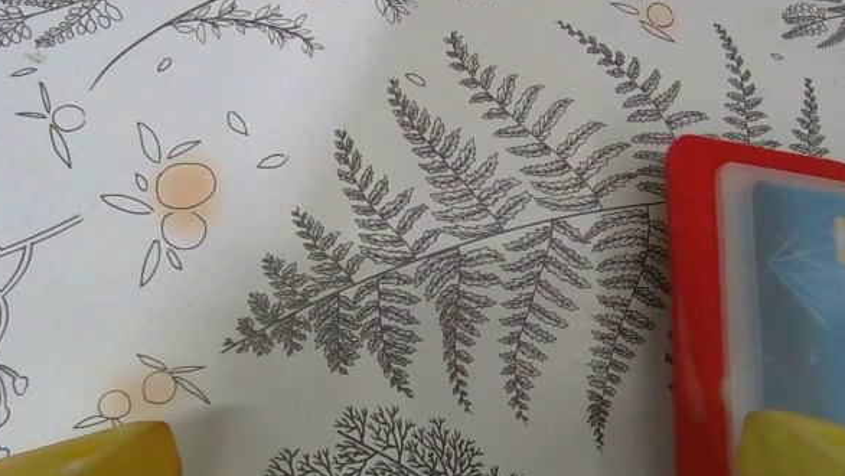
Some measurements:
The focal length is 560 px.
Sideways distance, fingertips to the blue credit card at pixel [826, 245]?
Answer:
0.077 m to the right.
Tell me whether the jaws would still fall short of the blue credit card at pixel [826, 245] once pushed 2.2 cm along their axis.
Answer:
Yep.
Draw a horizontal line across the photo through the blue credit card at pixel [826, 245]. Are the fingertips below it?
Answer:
Yep.
